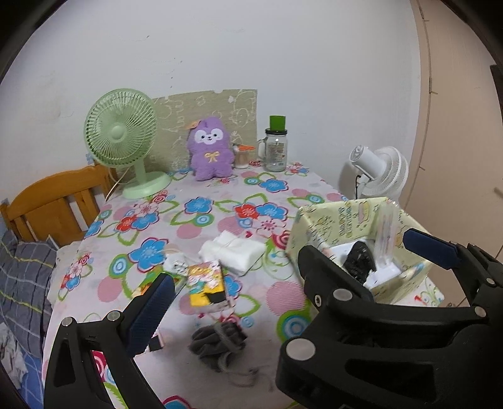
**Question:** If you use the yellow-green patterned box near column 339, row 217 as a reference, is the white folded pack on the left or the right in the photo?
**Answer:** left

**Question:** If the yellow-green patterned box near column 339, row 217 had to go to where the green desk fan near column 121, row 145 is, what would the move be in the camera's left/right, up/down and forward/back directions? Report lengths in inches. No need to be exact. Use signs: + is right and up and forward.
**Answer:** [-18, 7, 4]

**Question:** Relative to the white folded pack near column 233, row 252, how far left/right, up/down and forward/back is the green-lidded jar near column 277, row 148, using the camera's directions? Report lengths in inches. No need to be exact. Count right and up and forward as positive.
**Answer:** [4, 11, 12]

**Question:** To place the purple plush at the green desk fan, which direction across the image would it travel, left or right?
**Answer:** left

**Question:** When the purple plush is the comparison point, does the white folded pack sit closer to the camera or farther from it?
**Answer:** closer

